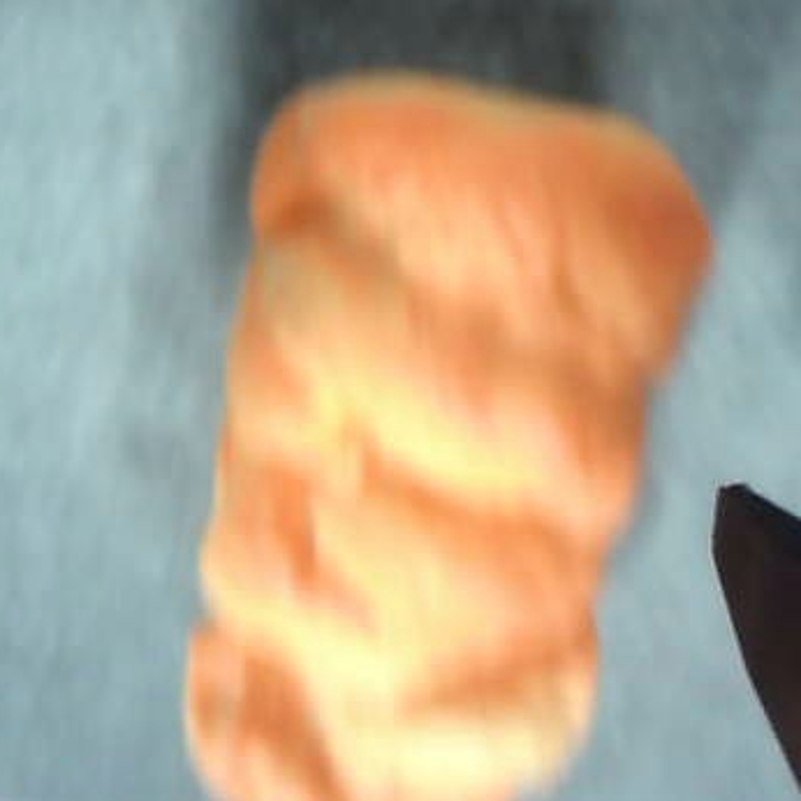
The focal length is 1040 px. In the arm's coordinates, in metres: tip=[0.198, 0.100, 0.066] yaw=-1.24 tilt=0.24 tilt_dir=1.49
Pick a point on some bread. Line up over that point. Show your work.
Bread: pixel (441, 450)
Where the gripper would land: (349, 515)
Error right in the image ~ 0.011 m
Error up in the image ~ 0.010 m
Image right, in the arm's axes = (cos(yaw), sin(yaw)) = (cos(-1.24), sin(-1.24)) = (0.325, -0.946)
Image up, in the arm's axes = (-sin(yaw), cos(yaw)) = (0.946, 0.325)
Move = error right * image right + error up * image up = 0.011 * (0.325, -0.946) + 0.010 * (0.946, 0.325) = (0.013, -0.007) m
New position = tip + move = (0.198, 0.100) + (0.013, -0.007) = (0.211, 0.093) m
Distance to move = sqrt(0.013**2 + (-0.007)**2) = 0.015 m
Already lined up (within 0.02 m)? 0.015 < 0.02, so yes
